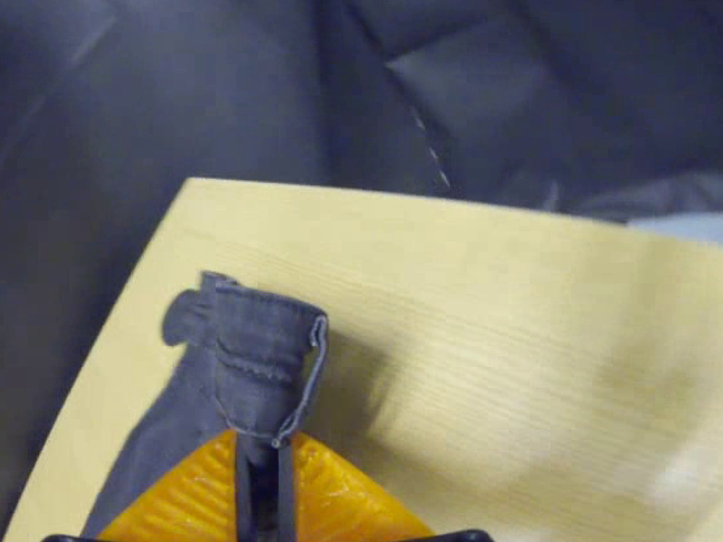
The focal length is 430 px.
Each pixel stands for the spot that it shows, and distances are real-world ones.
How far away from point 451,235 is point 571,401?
0.109 metres

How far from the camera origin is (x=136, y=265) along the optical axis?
45.0 cm

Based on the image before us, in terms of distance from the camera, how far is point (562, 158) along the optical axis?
2.509 ft

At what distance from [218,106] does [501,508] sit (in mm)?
526

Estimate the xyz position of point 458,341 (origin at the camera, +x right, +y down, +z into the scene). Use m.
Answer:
(0.044, 0.035, 0.183)

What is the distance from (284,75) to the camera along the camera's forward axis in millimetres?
493

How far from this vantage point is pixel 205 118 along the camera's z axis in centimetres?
45.9

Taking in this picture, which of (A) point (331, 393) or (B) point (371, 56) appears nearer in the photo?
(A) point (331, 393)

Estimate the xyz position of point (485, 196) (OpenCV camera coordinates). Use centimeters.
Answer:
(27.5, -17.7, 87.0)

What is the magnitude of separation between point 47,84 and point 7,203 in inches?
6.15

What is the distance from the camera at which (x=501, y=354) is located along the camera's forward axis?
0.168m

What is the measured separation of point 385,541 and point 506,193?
2.873ft

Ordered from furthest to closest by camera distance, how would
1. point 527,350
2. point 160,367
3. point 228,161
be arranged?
point 228,161 → point 160,367 → point 527,350

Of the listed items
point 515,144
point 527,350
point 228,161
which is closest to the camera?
point 527,350

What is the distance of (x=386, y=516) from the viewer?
0.087 meters

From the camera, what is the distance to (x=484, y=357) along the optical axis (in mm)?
172

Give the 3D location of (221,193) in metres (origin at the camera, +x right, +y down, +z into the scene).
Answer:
(-0.134, -0.086, 0.386)

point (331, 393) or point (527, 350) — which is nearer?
point (527, 350)

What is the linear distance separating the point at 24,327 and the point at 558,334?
486 millimetres

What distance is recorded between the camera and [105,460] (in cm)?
27.4

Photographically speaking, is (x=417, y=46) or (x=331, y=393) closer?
(x=331, y=393)

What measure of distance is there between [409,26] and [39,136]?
58.0cm

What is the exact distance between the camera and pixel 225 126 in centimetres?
47.8
